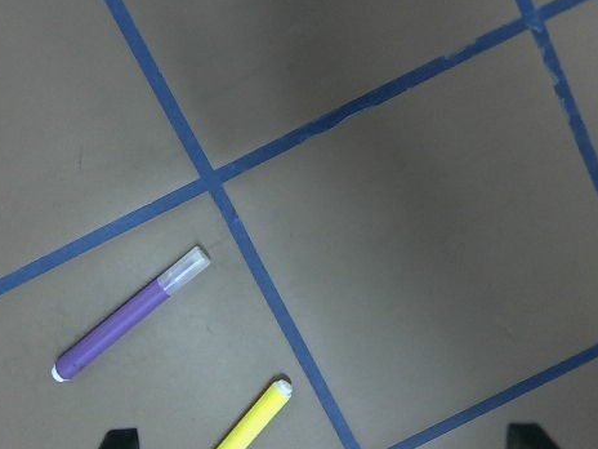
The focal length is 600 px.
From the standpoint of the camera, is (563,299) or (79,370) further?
(563,299)

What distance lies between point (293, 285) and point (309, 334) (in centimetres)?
3.6

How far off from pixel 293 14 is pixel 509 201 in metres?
0.188

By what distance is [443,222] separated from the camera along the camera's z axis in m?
0.403

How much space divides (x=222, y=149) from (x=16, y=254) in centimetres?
14.6

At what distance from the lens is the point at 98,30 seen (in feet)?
1.165

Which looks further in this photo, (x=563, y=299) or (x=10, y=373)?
(x=563, y=299)

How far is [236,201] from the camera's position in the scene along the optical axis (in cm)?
38.3

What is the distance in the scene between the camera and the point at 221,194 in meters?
0.381

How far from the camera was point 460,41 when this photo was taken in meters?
0.386

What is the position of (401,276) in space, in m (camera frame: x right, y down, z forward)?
(0.069, 0.035, 0.406)

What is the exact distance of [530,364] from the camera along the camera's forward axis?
1.407ft

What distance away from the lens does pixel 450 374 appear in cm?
42.2

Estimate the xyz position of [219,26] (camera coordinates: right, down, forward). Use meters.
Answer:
(-0.049, -0.121, 0.365)

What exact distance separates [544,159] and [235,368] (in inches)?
9.81

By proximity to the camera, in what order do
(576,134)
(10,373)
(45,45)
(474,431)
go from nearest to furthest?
(45,45), (10,373), (576,134), (474,431)

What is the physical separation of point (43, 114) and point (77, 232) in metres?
0.076

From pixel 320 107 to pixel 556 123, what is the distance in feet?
0.519

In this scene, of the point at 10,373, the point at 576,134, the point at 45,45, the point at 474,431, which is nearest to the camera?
the point at 45,45

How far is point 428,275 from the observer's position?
1.339ft

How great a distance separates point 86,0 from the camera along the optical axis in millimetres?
352

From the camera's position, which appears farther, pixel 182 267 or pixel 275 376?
pixel 275 376

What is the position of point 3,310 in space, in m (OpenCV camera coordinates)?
(-0.189, 0.055, 0.374)
